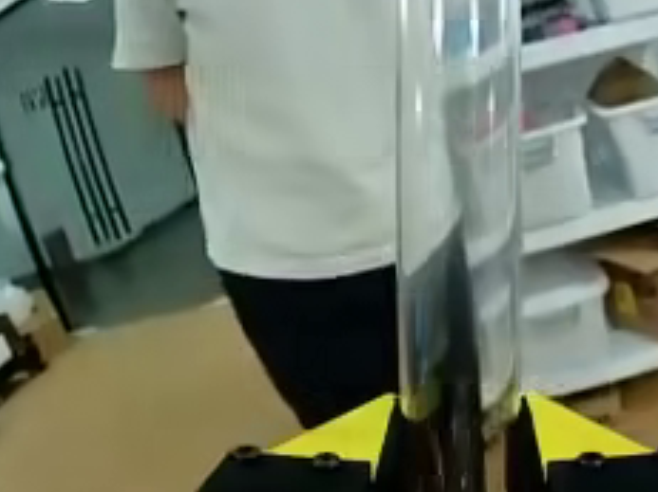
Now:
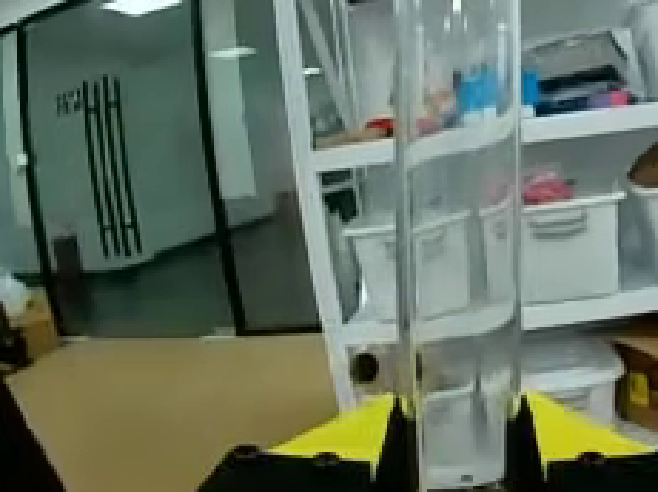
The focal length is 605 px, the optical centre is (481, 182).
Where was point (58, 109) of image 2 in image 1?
[25, 109]
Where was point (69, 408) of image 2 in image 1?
[91, 404]
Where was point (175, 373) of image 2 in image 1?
[184, 346]
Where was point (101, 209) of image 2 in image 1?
[84, 198]
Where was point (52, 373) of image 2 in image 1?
[68, 372]
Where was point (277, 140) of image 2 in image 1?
hidden
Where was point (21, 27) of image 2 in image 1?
out of view
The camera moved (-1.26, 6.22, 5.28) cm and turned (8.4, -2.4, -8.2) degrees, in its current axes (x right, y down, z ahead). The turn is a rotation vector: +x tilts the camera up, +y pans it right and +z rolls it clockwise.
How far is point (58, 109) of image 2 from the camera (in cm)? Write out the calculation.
Match in image 1: (25, 109)
Lens distortion: too large to triangulate
Depth by eye ~ 322.0 cm
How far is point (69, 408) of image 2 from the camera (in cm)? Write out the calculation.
Match in image 1: (91, 404)
Lens distortion: too large to triangulate
Depth by eye ~ 212.5 cm
